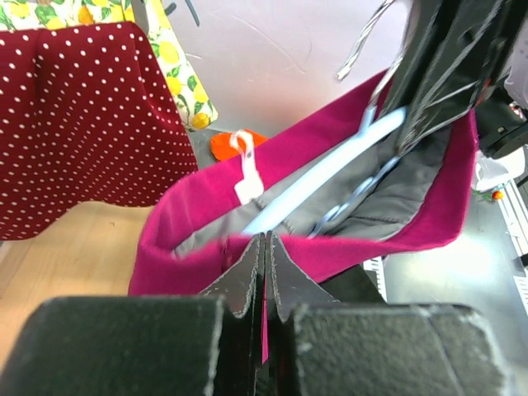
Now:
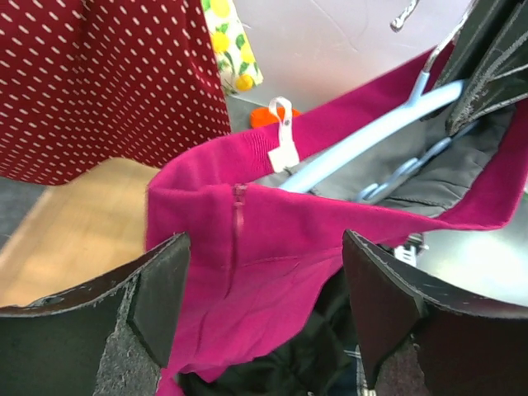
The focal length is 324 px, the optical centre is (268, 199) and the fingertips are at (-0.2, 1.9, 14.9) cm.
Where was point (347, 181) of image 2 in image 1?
[311, 204]
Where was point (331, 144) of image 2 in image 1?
[293, 171]
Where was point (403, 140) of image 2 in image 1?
[357, 161]
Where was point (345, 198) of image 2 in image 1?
[311, 222]
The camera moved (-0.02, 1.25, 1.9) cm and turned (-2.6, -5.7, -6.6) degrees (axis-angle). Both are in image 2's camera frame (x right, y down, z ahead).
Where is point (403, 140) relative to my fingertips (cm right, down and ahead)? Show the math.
In image 1: (357, 161)
Lens distortion: small
Corrected for the turn = (357, 161) rotated by (2.6, 5.7, 6.6) degrees = (398, 157)
Disparity in y = 157 - 140 = 17 px
Pixels from centre = 157 - 199 = -42 px
Depth = (focal length * move down - pixels from centre * move ahead) / disparity = (324 * 1.25 - (-42) * 1.9) / 17 = (405 - (-79.8)) / 17 = 484.8 / 17 = 28.5 cm
Right of the camera = (x - centre x) * depth / focal length = (403 - 268) * 28.5 / 324 = 11.9 cm
Down from the camera = (y - centre y) * depth / focal length = (140 - 199) * 28.5 / 324 = -5.2 cm
From the fingertips = (right, down, depth) - fingertips = (11.9, -5.2, 28.5) - (-0.2, 1.9, 14.9) = (12.1, -7.1, 13.6) cm
Between the fingers? no
